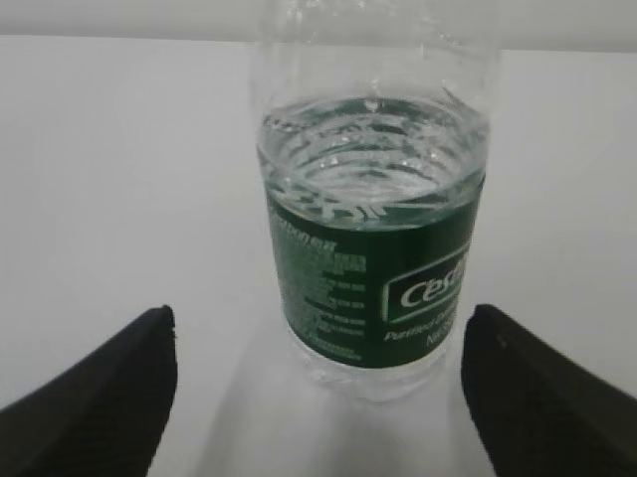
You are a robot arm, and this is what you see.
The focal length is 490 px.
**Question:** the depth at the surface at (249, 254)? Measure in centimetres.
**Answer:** It's about 23.2 centimeters away.

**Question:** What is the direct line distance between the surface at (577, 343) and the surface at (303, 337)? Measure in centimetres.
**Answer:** Around 10.4 centimeters.

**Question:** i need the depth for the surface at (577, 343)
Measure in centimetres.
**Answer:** 18.2 centimeters.

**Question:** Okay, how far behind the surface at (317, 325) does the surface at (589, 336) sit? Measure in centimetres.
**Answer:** The gap is 3.6 centimeters.

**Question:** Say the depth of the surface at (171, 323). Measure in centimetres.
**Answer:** It's 12.0 centimeters away.

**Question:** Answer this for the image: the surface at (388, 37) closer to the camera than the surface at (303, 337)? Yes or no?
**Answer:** no

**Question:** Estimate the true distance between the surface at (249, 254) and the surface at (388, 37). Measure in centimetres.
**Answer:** Best guess: 27.1 centimeters.

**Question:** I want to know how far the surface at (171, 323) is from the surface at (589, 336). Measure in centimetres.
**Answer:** It's about 15.2 centimeters.

